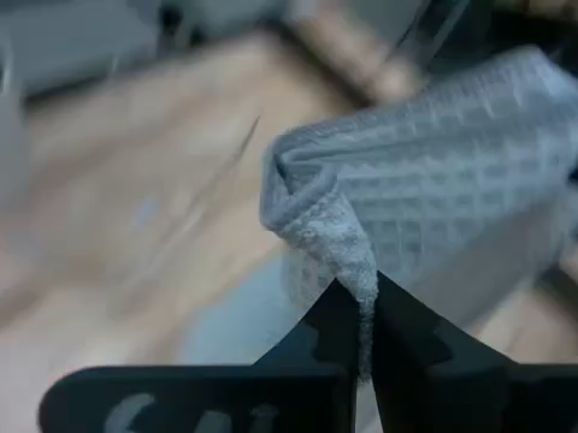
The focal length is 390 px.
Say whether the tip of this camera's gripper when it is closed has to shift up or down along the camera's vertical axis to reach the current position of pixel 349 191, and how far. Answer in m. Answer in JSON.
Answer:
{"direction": "up", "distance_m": 0.027}

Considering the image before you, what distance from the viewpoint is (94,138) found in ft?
1.597

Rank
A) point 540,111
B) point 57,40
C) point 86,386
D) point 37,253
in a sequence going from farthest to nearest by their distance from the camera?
point 57,40 > point 37,253 > point 540,111 > point 86,386

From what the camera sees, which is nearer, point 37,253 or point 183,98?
point 37,253

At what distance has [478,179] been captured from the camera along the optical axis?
0.350 feet

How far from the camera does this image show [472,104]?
107 millimetres

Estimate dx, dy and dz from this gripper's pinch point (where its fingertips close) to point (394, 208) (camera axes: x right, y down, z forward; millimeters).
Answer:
(11, -22, 2)

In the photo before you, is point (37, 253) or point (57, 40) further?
point (57, 40)

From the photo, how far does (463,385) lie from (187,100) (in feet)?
1.840

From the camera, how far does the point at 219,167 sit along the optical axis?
508 millimetres

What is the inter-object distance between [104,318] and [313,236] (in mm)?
355

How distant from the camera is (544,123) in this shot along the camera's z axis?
10.2cm

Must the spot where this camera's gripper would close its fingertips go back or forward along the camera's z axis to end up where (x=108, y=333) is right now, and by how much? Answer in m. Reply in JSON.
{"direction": "forward", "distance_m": 0.276}

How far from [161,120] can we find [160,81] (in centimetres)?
7.2

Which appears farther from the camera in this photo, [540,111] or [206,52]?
[206,52]

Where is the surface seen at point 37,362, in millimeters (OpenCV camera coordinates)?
(-221, 130, 360)

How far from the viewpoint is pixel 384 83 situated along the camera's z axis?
2.185 ft

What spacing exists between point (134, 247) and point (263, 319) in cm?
15.8

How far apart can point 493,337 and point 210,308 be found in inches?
13.76

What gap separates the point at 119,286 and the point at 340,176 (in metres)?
0.362

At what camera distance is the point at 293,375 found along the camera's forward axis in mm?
35

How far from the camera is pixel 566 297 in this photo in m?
0.526

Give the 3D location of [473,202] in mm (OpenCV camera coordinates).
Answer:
(54, -4, 109)

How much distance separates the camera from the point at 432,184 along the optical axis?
0.108m

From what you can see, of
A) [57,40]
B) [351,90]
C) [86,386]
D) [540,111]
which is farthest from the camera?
[351,90]

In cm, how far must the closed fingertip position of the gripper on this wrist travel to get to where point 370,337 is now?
2.2

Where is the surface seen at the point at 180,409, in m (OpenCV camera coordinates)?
(-0.010, 0.018, 0.037)
